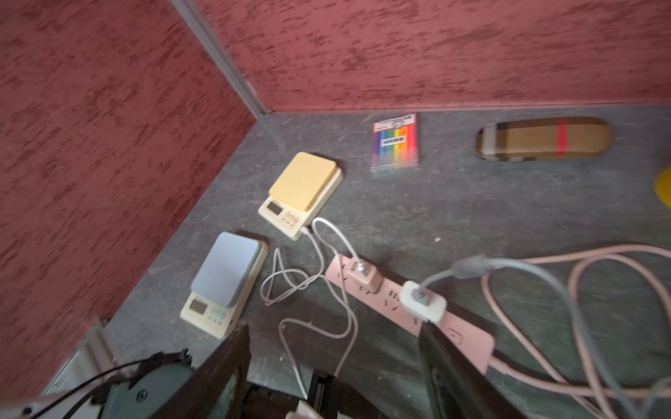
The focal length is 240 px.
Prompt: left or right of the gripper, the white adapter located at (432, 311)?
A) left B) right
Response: B) right

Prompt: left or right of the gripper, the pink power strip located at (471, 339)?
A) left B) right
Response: B) right

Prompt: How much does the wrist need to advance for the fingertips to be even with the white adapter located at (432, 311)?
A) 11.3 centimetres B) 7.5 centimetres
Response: A) 11.3 centimetres

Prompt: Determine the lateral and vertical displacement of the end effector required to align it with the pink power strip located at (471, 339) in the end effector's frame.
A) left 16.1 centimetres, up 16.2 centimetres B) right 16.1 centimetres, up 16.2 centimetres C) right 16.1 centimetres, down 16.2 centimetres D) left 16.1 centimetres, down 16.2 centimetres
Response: C) right 16.1 centimetres, down 16.2 centimetres

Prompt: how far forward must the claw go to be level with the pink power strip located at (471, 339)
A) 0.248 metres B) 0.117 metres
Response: B) 0.117 metres

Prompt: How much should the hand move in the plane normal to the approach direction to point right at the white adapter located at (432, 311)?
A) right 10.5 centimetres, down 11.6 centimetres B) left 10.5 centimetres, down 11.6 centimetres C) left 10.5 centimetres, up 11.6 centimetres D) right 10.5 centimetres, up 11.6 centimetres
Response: A) right 10.5 centimetres, down 11.6 centimetres

